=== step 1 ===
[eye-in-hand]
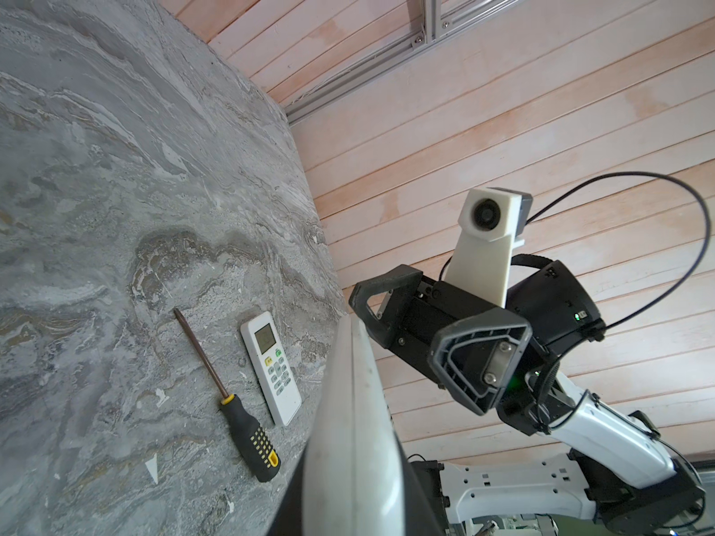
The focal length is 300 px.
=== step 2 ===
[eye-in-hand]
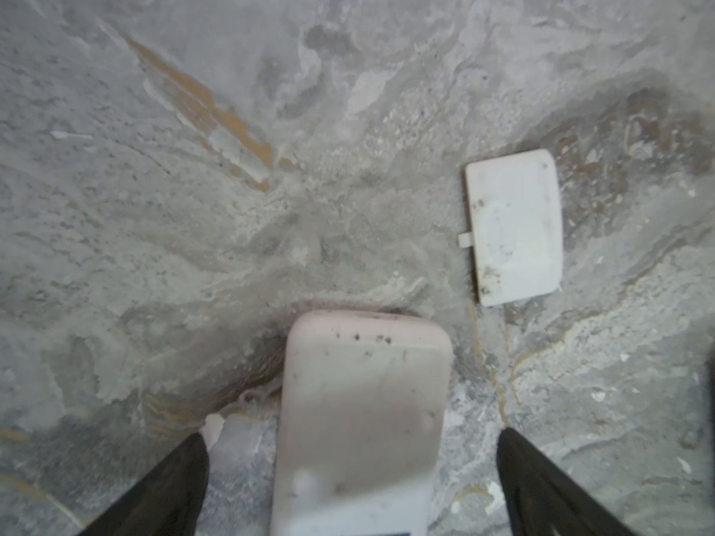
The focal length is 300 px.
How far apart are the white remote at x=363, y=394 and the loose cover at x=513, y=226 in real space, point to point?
7.5 centimeters

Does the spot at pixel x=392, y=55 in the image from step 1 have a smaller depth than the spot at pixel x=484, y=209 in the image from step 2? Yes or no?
no

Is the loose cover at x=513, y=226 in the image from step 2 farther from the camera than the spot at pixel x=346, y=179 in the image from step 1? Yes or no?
no

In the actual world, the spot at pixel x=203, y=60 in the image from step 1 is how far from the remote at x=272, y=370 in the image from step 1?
44.8 centimeters

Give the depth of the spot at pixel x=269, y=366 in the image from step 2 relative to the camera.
10.1 centimeters

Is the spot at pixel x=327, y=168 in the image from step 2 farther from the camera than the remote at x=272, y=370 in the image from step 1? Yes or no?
no

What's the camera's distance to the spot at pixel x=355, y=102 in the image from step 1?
76.3 centimeters

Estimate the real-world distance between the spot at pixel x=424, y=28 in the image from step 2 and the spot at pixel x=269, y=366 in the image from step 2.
11.6 centimeters

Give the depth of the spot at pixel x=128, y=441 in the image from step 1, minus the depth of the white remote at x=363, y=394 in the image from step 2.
12.3 centimeters

